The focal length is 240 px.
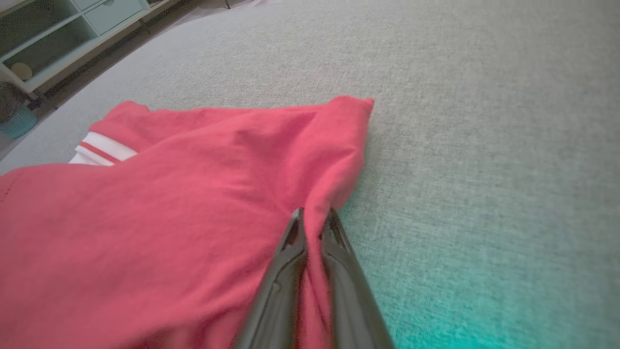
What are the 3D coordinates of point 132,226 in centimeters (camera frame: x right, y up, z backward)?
(-7.3, -2.1, -9.7)

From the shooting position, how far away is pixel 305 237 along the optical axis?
0.265ft

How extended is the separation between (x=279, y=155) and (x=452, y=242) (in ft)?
0.265

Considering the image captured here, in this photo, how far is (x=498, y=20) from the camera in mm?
164

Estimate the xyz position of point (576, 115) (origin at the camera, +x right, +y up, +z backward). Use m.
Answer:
(0.121, 0.027, -0.104)

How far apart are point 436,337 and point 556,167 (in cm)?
8.3

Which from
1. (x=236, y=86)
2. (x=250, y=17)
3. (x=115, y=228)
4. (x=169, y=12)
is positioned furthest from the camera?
(x=169, y=12)

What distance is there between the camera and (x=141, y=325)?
7.8 cm

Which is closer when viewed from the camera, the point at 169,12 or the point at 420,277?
the point at 420,277

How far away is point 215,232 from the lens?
0.298 ft

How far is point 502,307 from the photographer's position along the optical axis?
0.077m

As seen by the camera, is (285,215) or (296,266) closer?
(296,266)

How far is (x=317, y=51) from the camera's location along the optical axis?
19.6cm

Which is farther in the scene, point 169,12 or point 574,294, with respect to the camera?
point 169,12

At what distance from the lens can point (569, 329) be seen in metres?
0.069

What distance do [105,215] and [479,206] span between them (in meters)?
0.156

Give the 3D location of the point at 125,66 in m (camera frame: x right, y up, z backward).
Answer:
(-0.253, 0.147, -0.320)

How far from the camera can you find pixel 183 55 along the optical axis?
0.897 feet

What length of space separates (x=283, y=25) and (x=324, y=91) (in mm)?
144

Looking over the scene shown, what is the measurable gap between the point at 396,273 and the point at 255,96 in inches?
5.81

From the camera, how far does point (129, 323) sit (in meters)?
0.080

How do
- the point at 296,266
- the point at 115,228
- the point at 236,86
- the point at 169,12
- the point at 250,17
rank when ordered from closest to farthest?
the point at 296,266
the point at 115,228
the point at 236,86
the point at 250,17
the point at 169,12

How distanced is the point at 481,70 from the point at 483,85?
14mm
